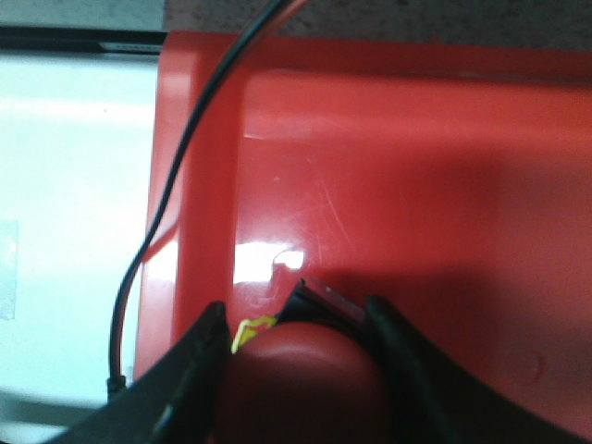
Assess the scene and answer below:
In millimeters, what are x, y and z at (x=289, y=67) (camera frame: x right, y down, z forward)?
(-1, -56, 178)

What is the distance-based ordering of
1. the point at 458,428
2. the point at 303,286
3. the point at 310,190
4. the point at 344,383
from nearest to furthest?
1. the point at 458,428
2. the point at 344,383
3. the point at 303,286
4. the point at 310,190

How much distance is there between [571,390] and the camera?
0.171m

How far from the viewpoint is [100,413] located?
0.070 meters

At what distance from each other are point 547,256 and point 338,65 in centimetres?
10.7

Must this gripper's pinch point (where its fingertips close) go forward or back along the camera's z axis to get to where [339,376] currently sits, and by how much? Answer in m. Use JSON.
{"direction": "back", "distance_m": 0.023}

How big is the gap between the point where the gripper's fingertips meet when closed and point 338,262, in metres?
0.065

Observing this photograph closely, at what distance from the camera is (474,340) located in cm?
17.5

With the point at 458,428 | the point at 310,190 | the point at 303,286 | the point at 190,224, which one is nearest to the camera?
the point at 458,428

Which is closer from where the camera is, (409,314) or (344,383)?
(344,383)

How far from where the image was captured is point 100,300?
0.186 meters

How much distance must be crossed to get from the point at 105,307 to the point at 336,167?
109mm

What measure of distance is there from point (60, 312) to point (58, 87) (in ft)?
0.303

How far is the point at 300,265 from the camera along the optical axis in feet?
0.588

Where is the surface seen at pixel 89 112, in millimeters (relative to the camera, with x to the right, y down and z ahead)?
(-84, -41, 189)

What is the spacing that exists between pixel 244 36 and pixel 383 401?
3.48 inches

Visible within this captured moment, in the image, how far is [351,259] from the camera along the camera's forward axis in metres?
0.179

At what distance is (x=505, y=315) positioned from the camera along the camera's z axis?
0.174m

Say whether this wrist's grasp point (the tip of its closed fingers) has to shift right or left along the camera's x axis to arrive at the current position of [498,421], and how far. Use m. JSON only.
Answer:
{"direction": "right", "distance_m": 0.026}

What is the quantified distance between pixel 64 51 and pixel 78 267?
0.090 meters

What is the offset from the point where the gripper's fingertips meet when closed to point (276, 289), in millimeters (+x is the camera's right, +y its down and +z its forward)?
(-10, -1, 63)

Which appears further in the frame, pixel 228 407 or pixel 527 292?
pixel 527 292

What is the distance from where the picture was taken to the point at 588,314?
172mm

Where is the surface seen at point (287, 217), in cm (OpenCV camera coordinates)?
(-0.2, 0.3, 18.0)

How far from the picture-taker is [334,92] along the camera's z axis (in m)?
0.181

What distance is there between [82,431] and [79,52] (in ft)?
0.557
